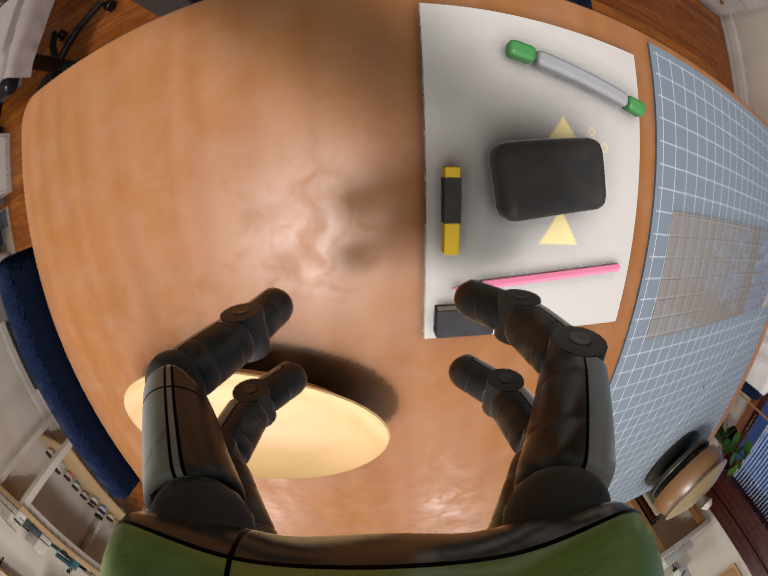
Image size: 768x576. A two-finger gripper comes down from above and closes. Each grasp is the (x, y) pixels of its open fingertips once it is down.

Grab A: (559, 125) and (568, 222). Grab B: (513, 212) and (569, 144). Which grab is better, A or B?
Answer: A

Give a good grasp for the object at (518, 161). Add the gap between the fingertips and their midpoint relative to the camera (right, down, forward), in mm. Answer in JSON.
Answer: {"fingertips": [[536, 125], [547, 225]], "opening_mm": 81, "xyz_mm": [125, -88, 213]}

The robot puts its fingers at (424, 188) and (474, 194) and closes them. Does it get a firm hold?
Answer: Yes

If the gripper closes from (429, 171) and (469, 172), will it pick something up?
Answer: Yes

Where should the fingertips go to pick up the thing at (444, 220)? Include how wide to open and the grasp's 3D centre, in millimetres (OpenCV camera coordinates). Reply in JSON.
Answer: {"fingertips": [[426, 210], [471, 211]], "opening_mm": 35, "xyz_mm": [49, -58, 226]}

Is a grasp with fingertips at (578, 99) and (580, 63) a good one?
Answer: Yes

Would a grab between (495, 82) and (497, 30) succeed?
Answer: No

